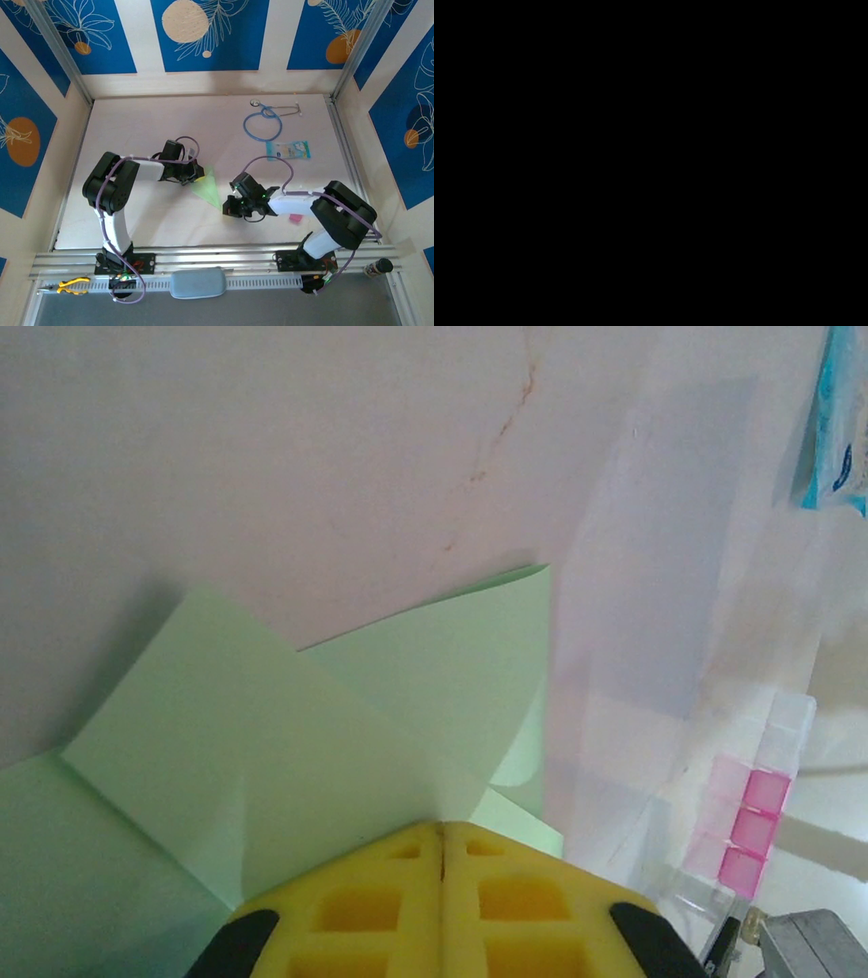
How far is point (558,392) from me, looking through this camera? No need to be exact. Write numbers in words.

nine centimetres

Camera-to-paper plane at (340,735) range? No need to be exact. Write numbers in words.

seven centimetres

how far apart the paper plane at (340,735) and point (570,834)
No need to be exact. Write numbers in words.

ten centimetres

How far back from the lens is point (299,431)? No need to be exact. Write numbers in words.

six centimetres

